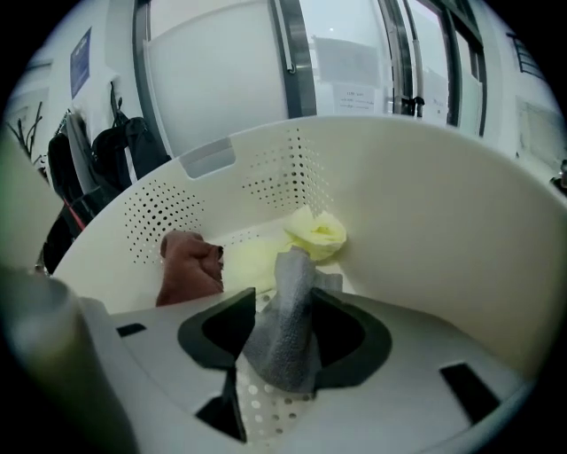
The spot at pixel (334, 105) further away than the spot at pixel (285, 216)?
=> Yep
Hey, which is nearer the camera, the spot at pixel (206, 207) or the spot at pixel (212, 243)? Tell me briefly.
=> Looks like the spot at pixel (206, 207).
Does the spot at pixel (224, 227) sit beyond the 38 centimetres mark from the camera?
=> Nope
